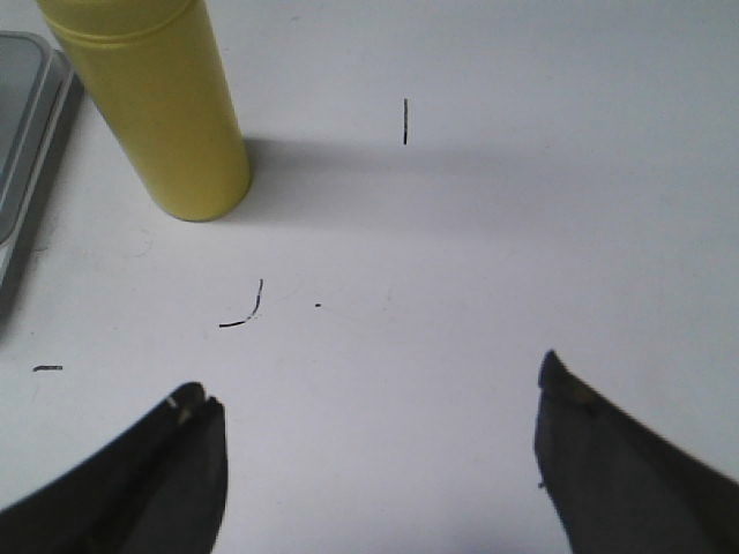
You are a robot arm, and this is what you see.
Is the scale near [39, 85] sitting left or right of the fingertips?
Answer:
Relative to the end effector, the scale near [39, 85] falls on the left.
what's the forward distance to the scale near [39, 85] from the fingertips along the approach axis
[centimetres] Round it.
Answer:
The axial distance from the jaws to the scale near [39, 85] is 26 cm.
Which one, up or down in the camera frame, makes the tool point straight at the scale near [39, 85]?
Answer:
For the fingers to point right at the scale near [39, 85], the wrist-cam view says move up.
